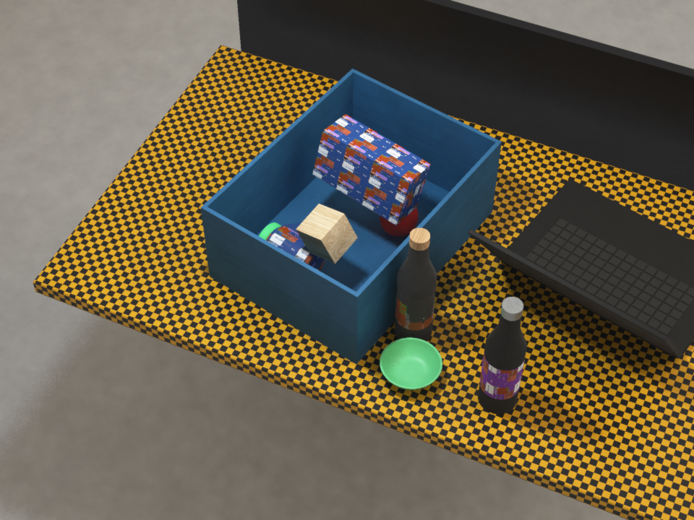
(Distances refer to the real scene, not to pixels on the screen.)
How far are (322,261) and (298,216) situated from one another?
136mm

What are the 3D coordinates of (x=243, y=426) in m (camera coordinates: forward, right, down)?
(2.844, -0.231, 0.374)

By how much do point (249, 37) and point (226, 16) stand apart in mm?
1242

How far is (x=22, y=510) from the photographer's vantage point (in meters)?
2.706

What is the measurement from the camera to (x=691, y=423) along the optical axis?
6.285 ft

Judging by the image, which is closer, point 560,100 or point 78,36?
point 560,100

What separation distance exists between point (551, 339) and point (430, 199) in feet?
1.148

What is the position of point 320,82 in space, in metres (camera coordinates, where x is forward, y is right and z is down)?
(2.404, -0.050, -0.336)

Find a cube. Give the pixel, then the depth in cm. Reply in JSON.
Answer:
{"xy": [327, 233], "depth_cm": 196.3}

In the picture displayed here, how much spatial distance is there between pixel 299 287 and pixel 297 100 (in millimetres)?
552

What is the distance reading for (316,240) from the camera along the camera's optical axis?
1.969m

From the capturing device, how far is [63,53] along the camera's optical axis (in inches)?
143.96

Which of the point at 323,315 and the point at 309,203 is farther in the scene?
the point at 309,203

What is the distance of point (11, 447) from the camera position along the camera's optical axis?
2808 mm

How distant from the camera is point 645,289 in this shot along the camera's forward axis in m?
2.065

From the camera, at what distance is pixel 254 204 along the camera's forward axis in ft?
6.879

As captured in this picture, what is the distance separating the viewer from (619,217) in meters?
2.169

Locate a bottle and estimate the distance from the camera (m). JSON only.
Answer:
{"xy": [503, 360], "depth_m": 1.820}

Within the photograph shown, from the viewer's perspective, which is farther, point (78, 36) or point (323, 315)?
point (78, 36)
